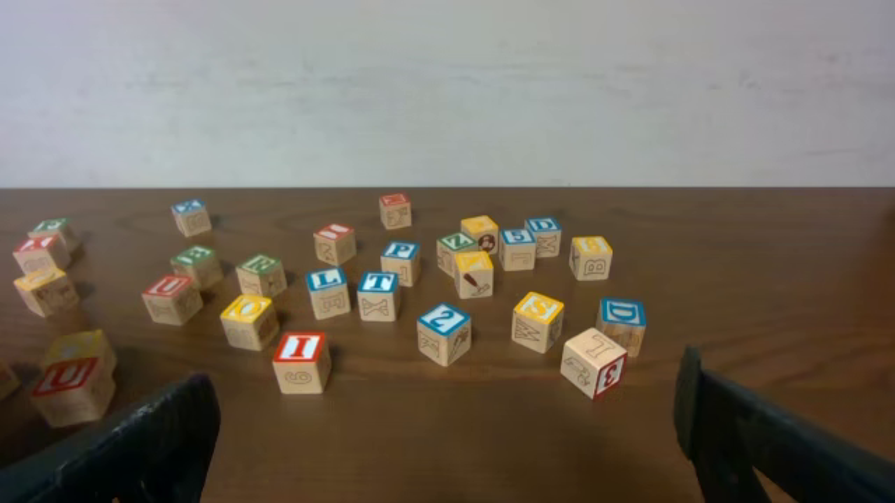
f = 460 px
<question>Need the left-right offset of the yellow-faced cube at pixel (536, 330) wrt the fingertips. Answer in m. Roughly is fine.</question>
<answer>Right: 0.07 m</answer>
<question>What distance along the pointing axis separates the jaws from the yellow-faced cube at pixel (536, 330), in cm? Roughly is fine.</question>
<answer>Roughly 21 cm</answer>
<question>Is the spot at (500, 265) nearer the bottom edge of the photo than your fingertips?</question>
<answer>No</answer>
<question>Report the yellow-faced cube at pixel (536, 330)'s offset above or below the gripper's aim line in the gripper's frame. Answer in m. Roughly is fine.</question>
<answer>Down: 0.13 m</answer>
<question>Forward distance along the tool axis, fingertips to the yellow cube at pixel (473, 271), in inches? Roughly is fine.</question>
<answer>Roughly 11 in</answer>
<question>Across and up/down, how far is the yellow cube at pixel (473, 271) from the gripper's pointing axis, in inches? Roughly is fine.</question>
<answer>Right: 1 in, then down: 4 in</answer>
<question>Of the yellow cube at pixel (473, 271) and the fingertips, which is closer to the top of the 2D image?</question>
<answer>The yellow cube at pixel (473, 271)</answer>
